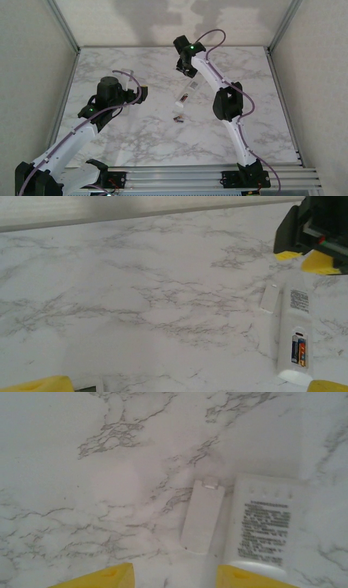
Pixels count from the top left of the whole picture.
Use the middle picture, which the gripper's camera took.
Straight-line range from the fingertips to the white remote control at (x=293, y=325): 12 inches.
